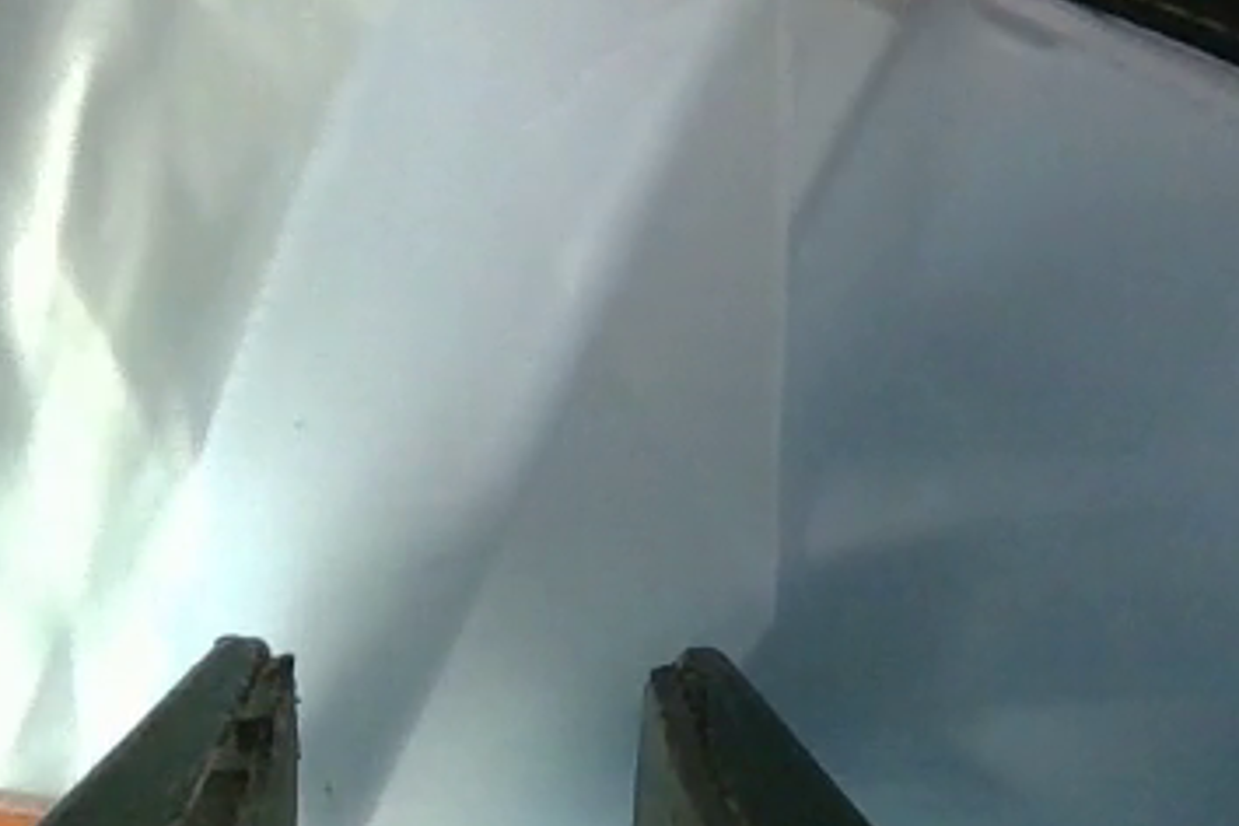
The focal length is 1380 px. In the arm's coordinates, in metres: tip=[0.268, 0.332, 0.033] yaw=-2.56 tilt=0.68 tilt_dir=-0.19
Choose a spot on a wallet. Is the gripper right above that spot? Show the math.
Wallet: pixel (474, 208)
Spot straight below the gripper: (577, 640)
Offset right in the picture ~ -0.005 m
Offset up in the picture ~ 0.034 m
Picture right, in the arm's axes = (cos(yaw), sin(yaw)) = (cos(-2.56), sin(-2.56)) = (-0.836, -0.549)
Picture up, in the arm's axes = (-sin(yaw), cos(yaw)) = (0.549, -0.836)
Move = offset right * picture right + offset up * picture up = -0.005 * (-0.836, -0.549) + 0.034 * (0.549, -0.836) = (0.023, -0.026) m
New position = tip + move = (0.268, 0.332) + (0.023, -0.026) = (0.291, 0.306) m
Distance to move = sqrt(0.023**2 + (-0.026)**2) = 0.035 m
Lined up (within 0.02 m)? 0.035 >= 0.02, so no
